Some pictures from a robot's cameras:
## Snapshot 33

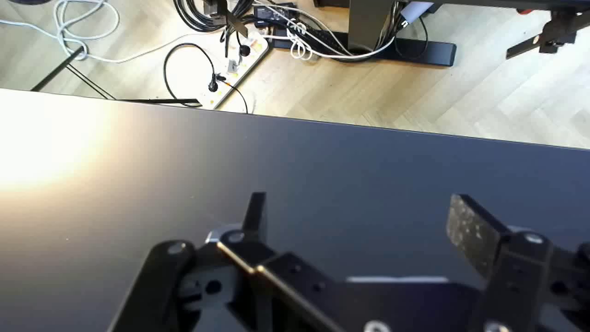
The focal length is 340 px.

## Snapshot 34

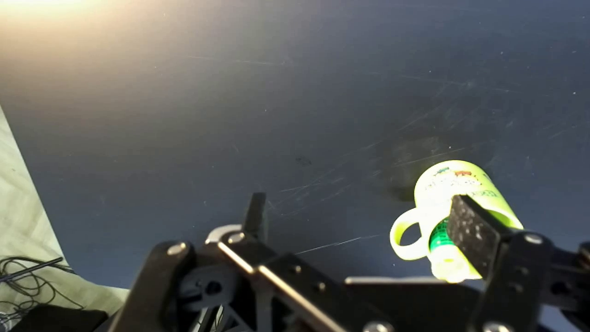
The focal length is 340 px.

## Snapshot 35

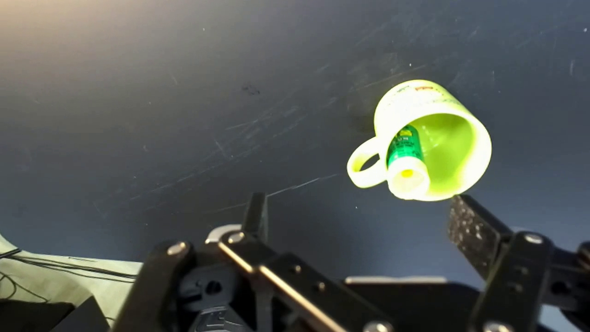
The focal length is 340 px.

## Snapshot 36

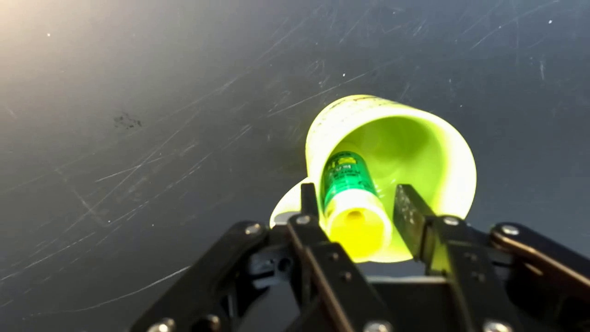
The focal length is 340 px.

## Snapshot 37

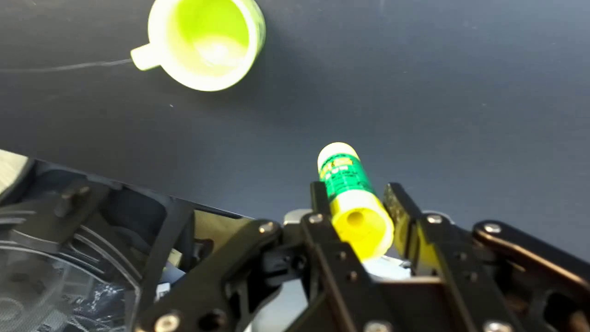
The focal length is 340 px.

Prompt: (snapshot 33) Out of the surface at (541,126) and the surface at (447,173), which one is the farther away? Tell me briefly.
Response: The surface at (541,126) is the more distant one.

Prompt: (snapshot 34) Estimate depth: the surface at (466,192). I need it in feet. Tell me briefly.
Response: Depth: 1.0 ft.

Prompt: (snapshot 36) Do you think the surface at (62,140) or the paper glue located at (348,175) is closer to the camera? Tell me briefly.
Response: The paper glue located at (348,175) is closer.

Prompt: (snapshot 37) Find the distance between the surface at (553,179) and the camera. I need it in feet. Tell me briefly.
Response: Maybe 1.5 ft.

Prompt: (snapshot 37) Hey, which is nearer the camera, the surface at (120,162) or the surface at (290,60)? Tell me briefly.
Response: The closer one is the surface at (290,60).

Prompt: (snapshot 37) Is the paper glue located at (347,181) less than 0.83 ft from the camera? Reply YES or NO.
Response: YES

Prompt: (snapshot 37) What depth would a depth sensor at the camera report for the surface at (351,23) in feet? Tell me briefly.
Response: I'd say 1.2 ft.

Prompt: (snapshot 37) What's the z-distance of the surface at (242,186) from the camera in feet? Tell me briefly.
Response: Depth: 1.5 ft.

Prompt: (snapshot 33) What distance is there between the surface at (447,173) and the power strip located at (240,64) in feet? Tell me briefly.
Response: It's about 3.5 ft.

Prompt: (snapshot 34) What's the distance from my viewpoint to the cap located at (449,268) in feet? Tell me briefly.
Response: 1.0 ft or so.

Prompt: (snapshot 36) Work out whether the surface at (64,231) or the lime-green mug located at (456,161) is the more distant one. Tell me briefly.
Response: The surface at (64,231) is deeper.

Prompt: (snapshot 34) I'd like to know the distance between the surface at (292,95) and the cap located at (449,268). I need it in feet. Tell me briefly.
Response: Estimated: 0.8 ft.

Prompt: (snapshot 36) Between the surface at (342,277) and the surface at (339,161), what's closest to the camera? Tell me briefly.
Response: The surface at (342,277) is closer.

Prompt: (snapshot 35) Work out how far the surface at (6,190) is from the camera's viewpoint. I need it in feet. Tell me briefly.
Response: About 1.6 ft.

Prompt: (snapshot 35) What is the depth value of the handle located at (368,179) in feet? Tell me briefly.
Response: Looks like 1.0 ft.

